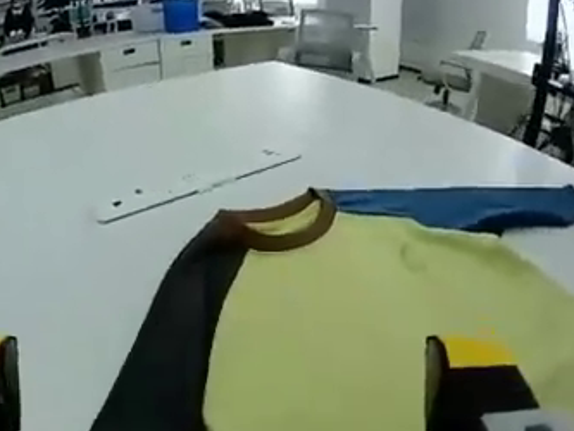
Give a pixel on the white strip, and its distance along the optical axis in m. x=193, y=183, 0.44 m
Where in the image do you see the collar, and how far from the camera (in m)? x=280, y=224, 0.37 m
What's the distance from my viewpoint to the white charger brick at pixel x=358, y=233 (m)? I can't see the white charger brick here.
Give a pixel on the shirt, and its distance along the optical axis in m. x=374, y=335, 0.26 m
